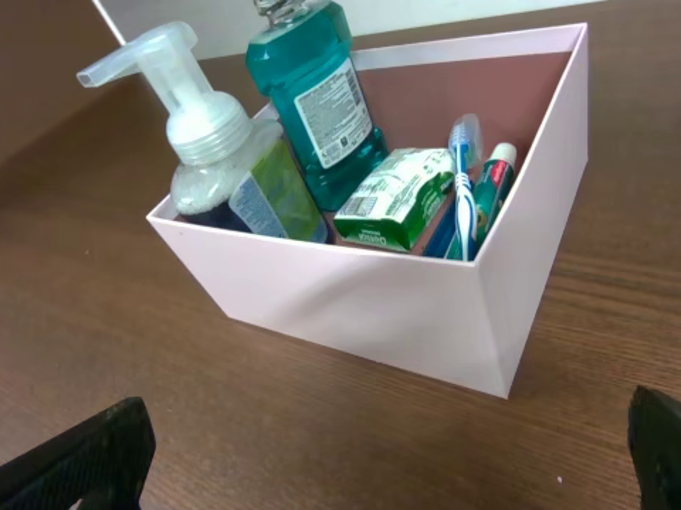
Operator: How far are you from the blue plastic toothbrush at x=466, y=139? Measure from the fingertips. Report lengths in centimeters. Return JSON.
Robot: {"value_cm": 24.9}
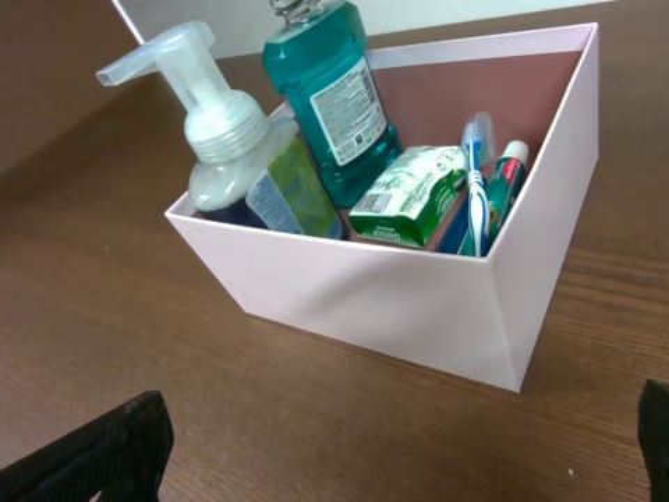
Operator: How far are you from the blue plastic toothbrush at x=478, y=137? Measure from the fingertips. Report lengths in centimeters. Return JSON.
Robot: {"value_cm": 25.0}
